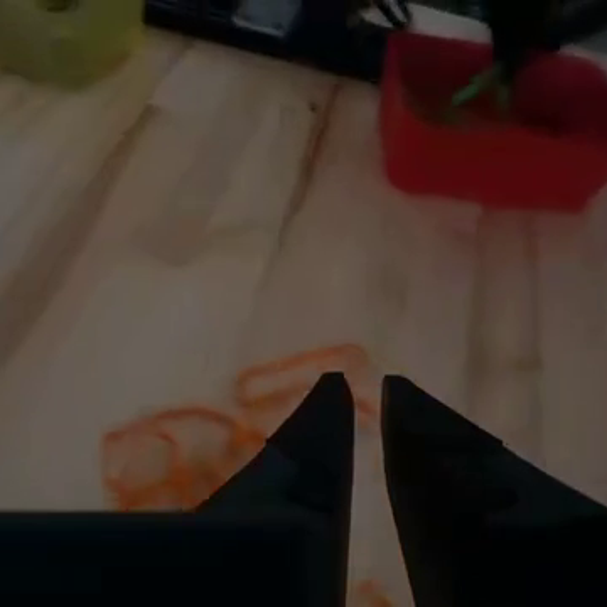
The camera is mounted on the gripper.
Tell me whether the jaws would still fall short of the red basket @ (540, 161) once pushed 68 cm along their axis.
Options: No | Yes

No

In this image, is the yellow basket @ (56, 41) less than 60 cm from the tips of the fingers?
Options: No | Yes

Yes

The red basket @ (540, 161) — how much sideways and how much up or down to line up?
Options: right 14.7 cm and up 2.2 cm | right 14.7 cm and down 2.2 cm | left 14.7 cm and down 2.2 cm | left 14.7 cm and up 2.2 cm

right 14.7 cm and up 2.2 cm

